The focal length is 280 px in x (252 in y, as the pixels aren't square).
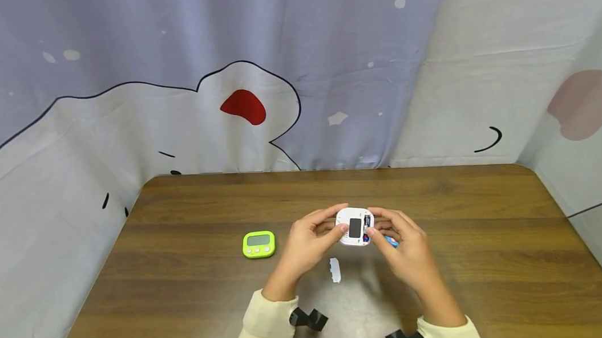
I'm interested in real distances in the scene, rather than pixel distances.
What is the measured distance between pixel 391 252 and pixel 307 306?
0.236 metres

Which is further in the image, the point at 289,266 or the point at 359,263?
the point at 359,263

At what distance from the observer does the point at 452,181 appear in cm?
70.4

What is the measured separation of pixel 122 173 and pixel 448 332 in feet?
2.471

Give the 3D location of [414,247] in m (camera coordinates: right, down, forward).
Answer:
(0.162, 0.124, 0.404)

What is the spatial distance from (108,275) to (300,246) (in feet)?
1.550

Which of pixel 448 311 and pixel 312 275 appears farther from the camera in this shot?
pixel 312 275

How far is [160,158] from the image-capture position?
0.744 metres

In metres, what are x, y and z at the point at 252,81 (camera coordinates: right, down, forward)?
(-0.094, -0.188, 0.538)

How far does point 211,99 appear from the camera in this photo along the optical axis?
1.903 ft

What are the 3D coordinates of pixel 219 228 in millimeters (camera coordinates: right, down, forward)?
(-195, 156, 661)

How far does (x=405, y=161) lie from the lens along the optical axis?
731 mm

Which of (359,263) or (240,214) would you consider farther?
(240,214)

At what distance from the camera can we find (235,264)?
59.3 cm

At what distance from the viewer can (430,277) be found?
0.386 meters

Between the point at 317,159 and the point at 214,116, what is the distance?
0.907ft

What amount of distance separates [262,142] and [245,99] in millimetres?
138

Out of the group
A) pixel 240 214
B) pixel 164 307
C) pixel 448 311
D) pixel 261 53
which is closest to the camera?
pixel 448 311

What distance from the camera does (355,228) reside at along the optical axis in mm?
455

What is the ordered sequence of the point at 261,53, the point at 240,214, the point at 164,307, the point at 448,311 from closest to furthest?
the point at 448,311
the point at 261,53
the point at 164,307
the point at 240,214

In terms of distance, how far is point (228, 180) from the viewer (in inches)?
30.39

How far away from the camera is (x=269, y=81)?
1.761ft

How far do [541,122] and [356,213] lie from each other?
51.6 cm
